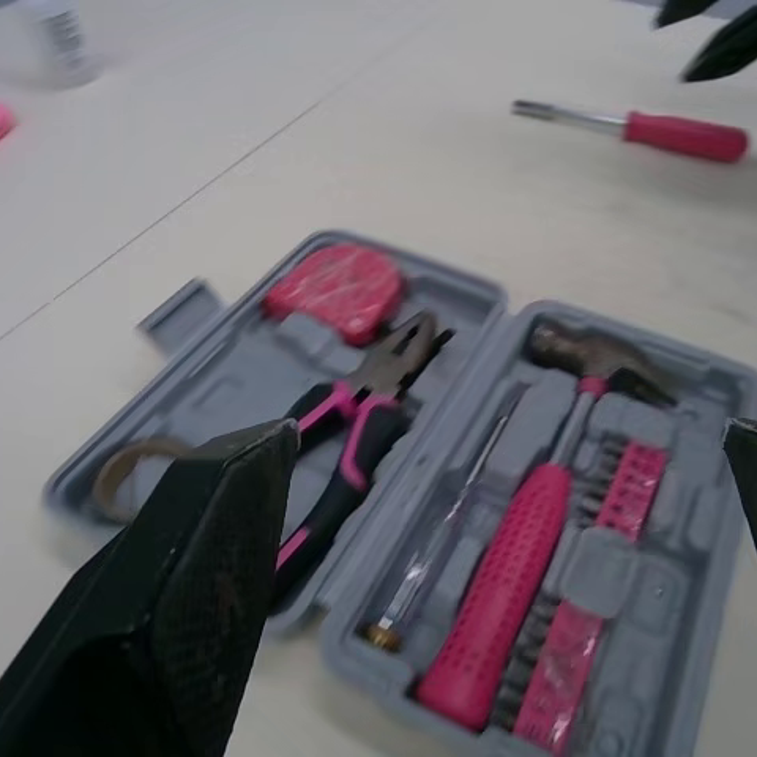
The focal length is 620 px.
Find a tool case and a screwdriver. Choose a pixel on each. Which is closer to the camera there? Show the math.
Tool case: at (238, 369), depth ≈ 29.2 cm
Screwdriver: at (707, 141), depth ≈ 43.6 cm
Compare the depths: 29.2 < 43.6
Closer to the camera: tool case
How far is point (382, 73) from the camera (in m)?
0.53
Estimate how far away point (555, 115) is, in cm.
47.8
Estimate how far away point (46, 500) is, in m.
0.23
